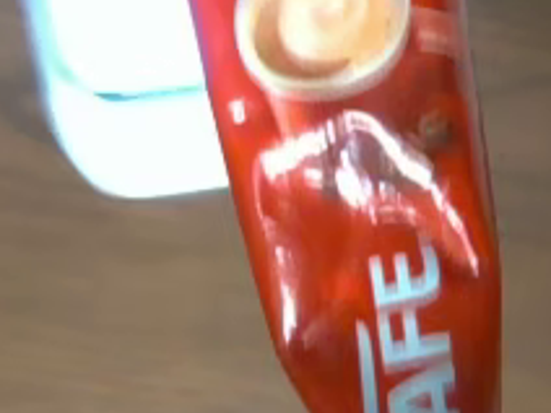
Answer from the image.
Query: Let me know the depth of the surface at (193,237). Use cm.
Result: 43.2 cm
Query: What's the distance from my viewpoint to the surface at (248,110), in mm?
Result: 76 mm
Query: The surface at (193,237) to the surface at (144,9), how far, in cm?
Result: 11.2 cm
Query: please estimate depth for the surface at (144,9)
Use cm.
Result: 38.1 cm
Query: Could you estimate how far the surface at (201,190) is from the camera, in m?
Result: 0.439 m
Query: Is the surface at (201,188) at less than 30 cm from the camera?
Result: no
